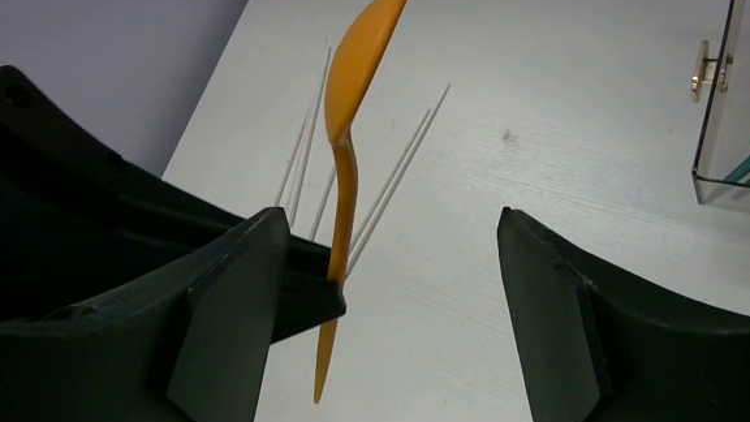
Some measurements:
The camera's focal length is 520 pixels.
[request] Someone says the orange spoon @ [363, 44] is nearer to the camera than the thin white stick @ [361, 246]. Are they right?
[reply] yes
[request] For an observer way out past the thin white stick @ [361, 246] and the orange spoon @ [363, 44], facing the camera, which would be the foreground object, the thin white stick @ [361, 246] or the orange spoon @ [363, 44]?
[reply] the thin white stick
